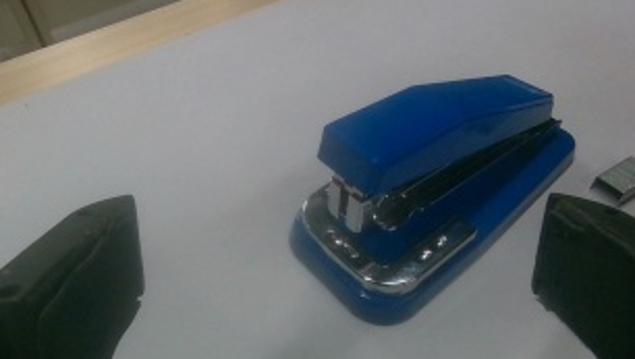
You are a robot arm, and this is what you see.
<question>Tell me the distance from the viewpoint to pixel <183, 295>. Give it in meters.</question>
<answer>Approximately 0.16m</answer>
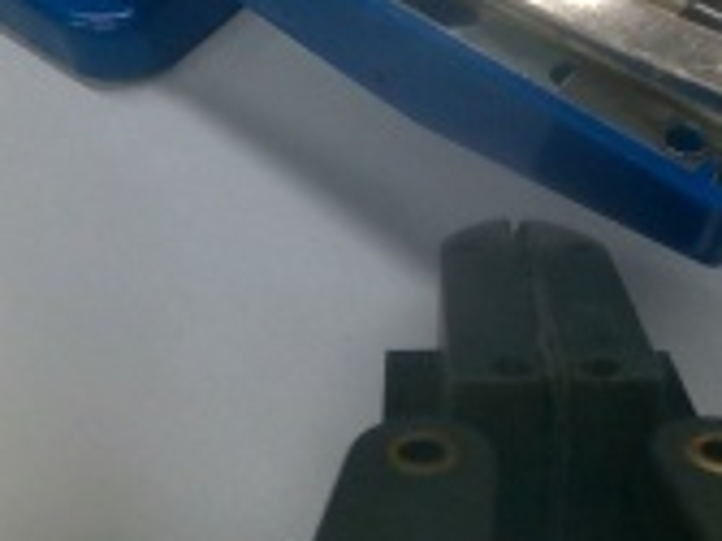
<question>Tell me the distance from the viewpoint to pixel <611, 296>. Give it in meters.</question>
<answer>Approximately 0.08m</answer>
